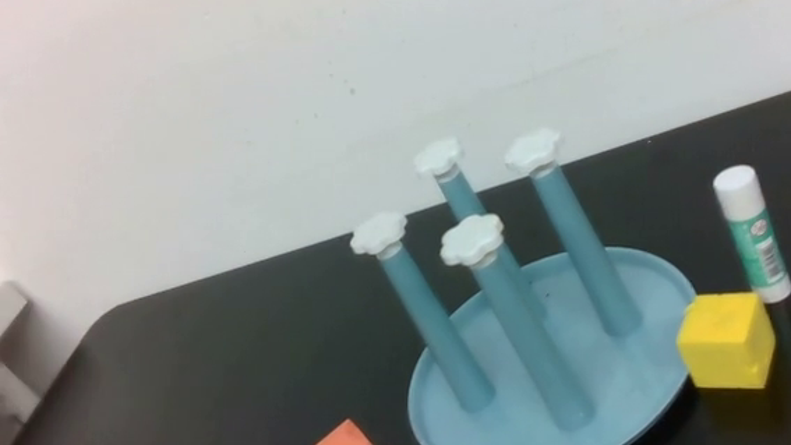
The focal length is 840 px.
- Looking at this photo, what's the depth of the yellow cube? Use a full sentence.
- The yellow cube appears at a camera distance of 14.6 in.
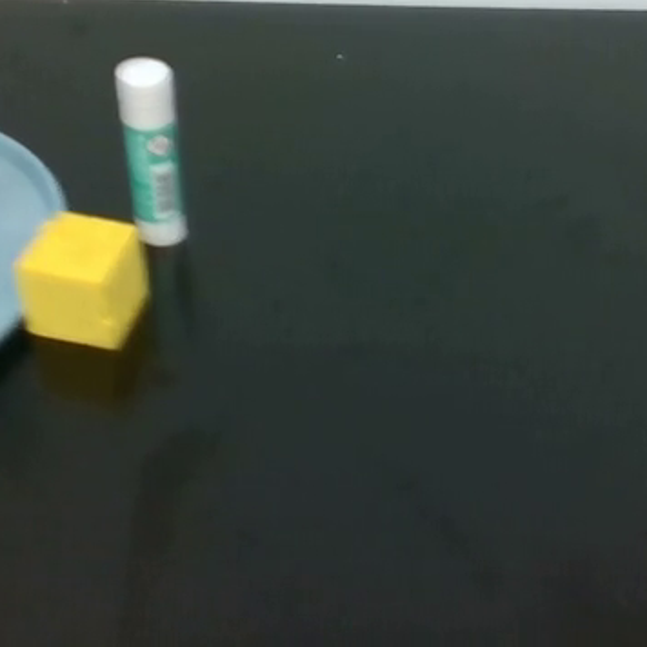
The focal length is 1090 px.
- Looking at this photo, what's the depth of the yellow cube? Use a full sentence.
- The yellow cube appears at a camera distance of 14.0 in.
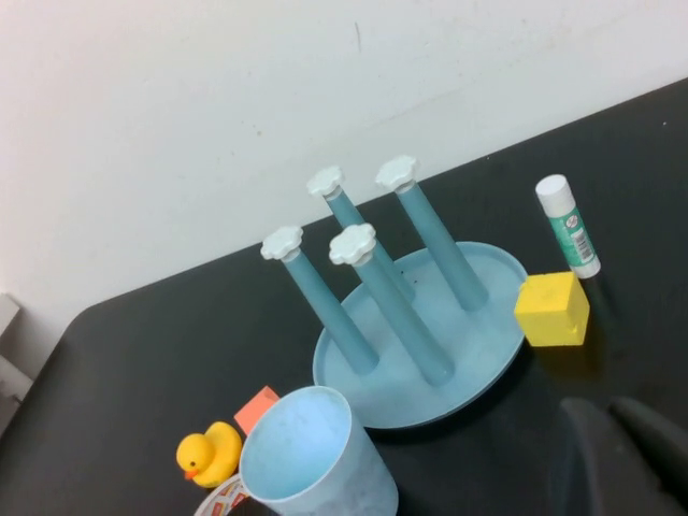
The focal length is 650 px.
- Looking at this photo, what's the depth of the yellow cube? Use a full sentence.
- The yellow cube appears at a camera distance of 14.6 in.
